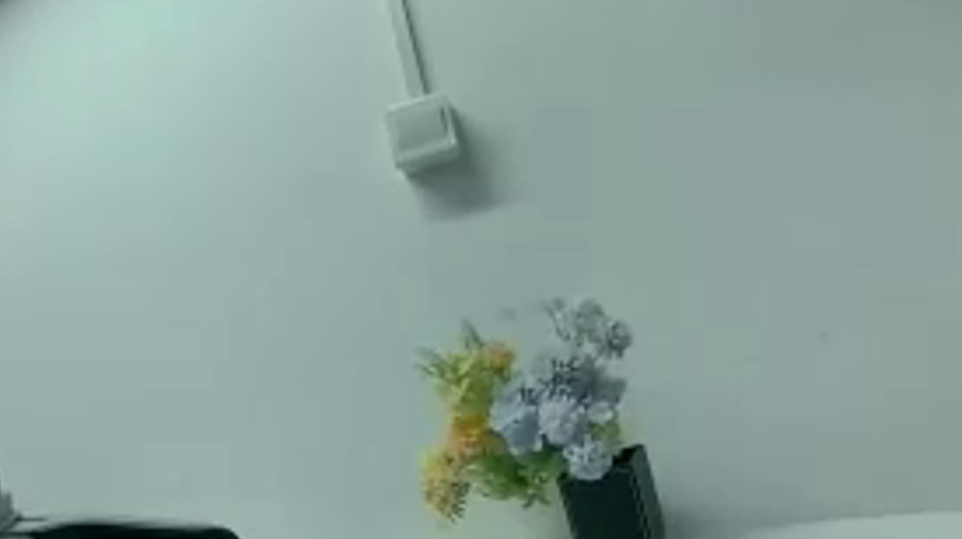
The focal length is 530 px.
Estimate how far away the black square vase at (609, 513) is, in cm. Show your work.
Real size ≈ 10.7 cm
Edge pixels: (567, 524), (659, 501)
Size in pixels = sqrt((659 - 567)^2 + (524 - 501)^2) = 95 px
Distance = focal length * real size / size in pixels = 530 * 10.7 / 95 = 59.7 cm
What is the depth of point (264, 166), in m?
0.73
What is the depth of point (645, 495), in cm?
57.6
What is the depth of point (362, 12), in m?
0.73
